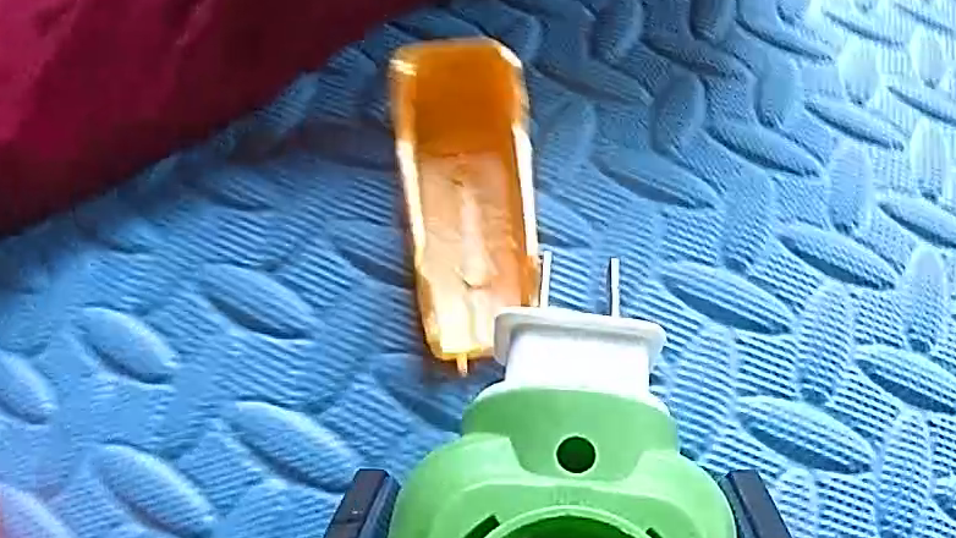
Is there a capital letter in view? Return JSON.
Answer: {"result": false}
Locate the blue textured foam mat and estimate the distance from the camera (m). Return JSON.
Answer: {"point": [867, 217], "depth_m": 0.18}
How wide does the hand have to open to take the orange plastic scoop-shaped tray (m)? No need to be exact. Return JSON.
Answer: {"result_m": 0.03}
